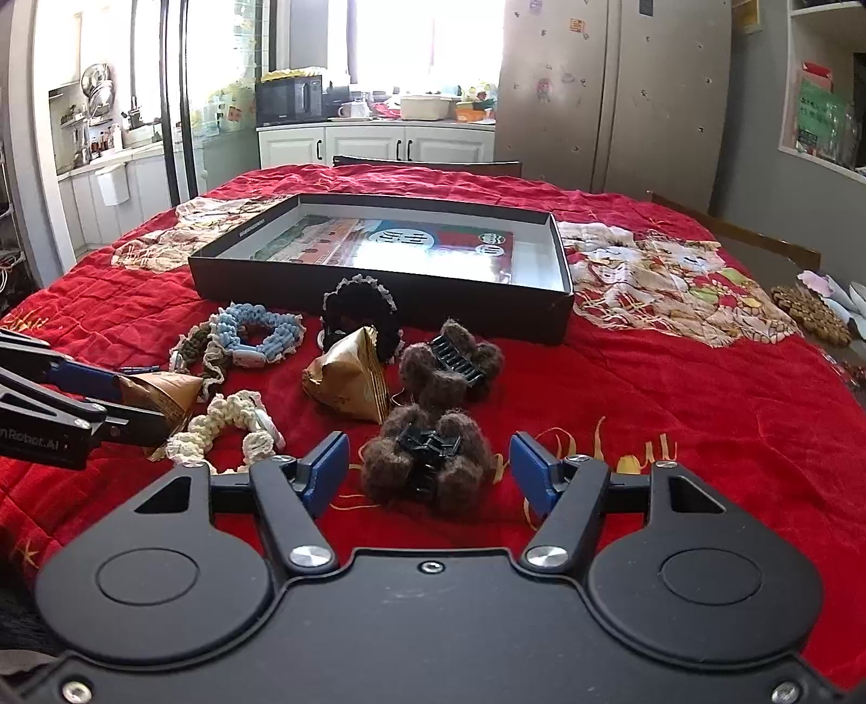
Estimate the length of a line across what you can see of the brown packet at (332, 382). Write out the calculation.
Real size ≈ 4.5 cm
Edge pixels: (304, 388), (383, 373)
Apparent size = √((383 - 304)² + (388 - 373)²) = 80 px
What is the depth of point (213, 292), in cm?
31.8
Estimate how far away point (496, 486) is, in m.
0.178
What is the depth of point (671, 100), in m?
1.109
